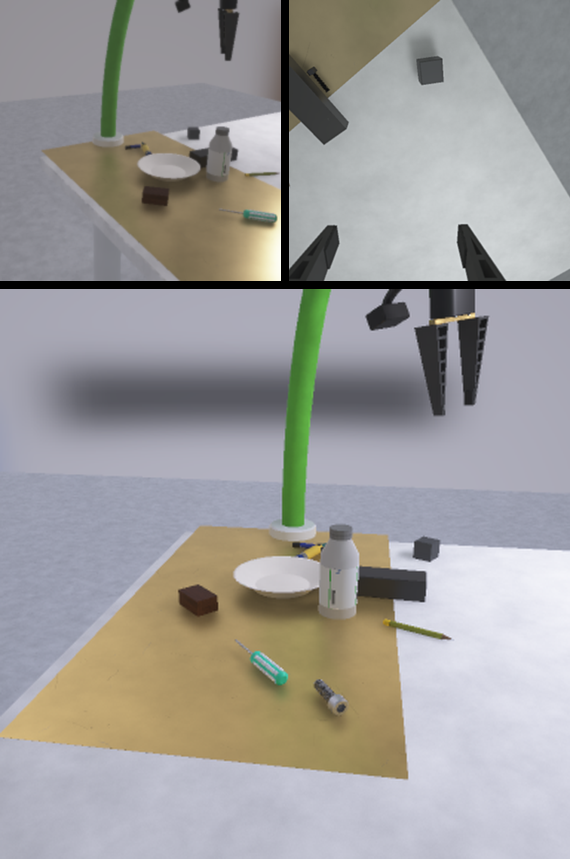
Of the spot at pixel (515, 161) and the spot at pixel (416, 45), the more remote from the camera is the spot at pixel (515, 161).
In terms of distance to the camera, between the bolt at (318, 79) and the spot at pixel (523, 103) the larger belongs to the spot at pixel (523, 103).
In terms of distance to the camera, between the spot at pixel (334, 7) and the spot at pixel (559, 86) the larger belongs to the spot at pixel (559, 86).
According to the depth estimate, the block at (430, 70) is 13.1 inches from the camera.
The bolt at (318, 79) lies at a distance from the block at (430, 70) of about 6.3 inches.
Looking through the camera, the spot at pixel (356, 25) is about 12.7 inches away.
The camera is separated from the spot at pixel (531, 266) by 24.4 inches.
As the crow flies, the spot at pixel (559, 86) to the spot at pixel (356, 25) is 53.4 inches.
